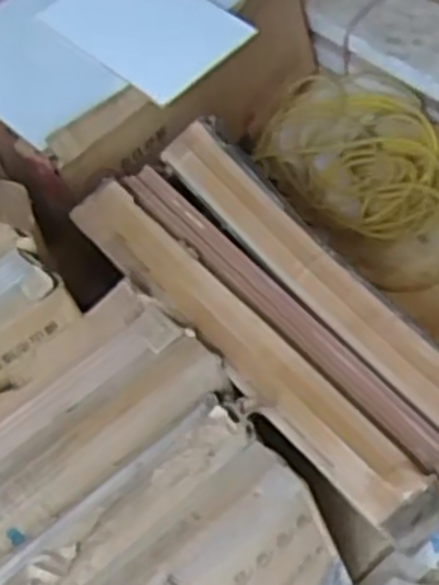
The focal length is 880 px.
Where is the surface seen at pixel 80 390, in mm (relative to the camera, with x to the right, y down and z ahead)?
(-180, 127, 1152)

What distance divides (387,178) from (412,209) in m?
0.09

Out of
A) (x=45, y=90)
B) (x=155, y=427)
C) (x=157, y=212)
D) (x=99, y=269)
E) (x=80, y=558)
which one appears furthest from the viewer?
(x=45, y=90)

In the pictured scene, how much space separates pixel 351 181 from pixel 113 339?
0.65 metres

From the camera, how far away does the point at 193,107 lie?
1.73 metres

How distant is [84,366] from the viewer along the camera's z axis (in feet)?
3.79

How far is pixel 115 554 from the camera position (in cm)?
99.4

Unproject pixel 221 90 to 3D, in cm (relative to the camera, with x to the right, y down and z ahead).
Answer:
(0.5, -39.1, 172.7)

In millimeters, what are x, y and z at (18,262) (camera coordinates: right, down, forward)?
(-251, -38, 1117)

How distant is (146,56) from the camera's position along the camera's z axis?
1588 mm

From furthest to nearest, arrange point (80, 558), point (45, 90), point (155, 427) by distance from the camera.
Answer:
point (45, 90) > point (155, 427) > point (80, 558)

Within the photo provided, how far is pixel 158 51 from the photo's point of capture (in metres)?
1.58

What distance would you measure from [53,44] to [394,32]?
65.4cm

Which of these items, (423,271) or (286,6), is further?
(286,6)

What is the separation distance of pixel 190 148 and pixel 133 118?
107mm

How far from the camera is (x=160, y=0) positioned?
5.121 ft

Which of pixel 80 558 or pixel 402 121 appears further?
pixel 402 121

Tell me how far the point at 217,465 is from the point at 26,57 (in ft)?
2.96

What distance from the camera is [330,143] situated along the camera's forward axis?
1.69 metres

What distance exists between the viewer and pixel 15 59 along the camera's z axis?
62.42 inches

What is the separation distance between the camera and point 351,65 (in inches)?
71.71

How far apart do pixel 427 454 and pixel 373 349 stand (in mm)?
162

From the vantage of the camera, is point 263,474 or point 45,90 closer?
point 263,474
